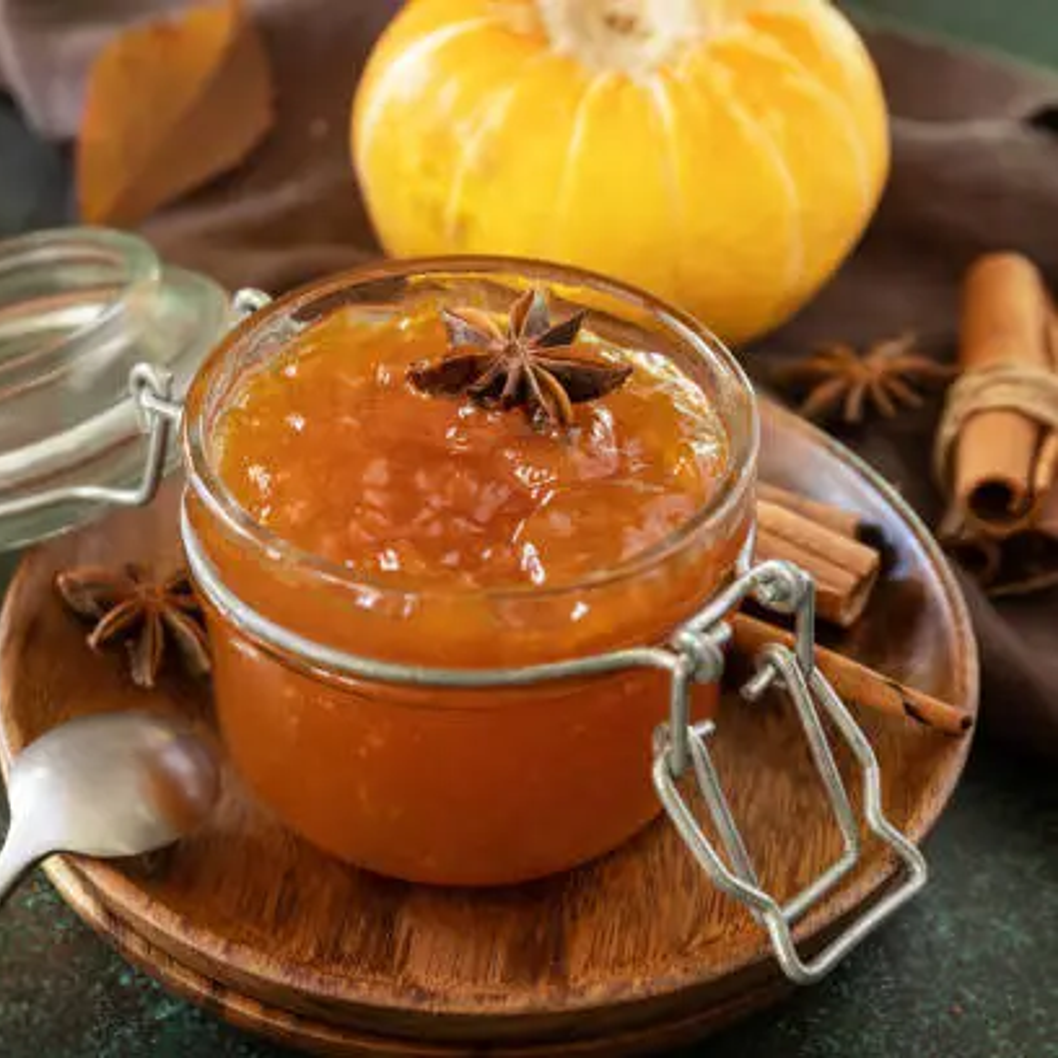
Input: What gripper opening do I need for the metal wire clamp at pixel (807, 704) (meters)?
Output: about 0.030 meters
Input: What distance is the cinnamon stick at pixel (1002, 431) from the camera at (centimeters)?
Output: about 47.5 centimeters
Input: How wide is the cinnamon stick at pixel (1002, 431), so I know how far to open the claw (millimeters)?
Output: about 15 millimeters
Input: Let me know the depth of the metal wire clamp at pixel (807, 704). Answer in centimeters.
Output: about 37.0 centimeters
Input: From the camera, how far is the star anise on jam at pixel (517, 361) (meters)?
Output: about 0.392 meters
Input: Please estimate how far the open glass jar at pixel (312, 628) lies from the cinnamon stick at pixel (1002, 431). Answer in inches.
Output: about 6.5 inches
